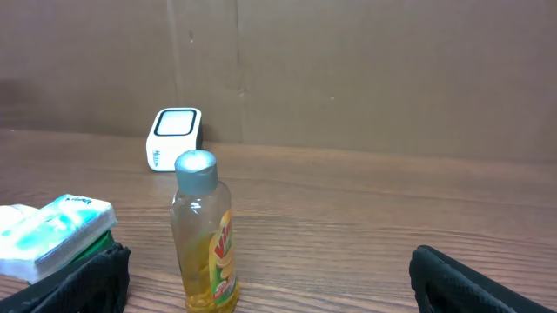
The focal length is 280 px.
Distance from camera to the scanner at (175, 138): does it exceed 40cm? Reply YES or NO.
YES

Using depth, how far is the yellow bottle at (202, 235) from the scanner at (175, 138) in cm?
33.1cm

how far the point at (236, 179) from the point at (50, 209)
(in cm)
29.0cm

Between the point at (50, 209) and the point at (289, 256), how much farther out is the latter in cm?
9.9cm

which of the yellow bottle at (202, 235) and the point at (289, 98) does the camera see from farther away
the point at (289, 98)

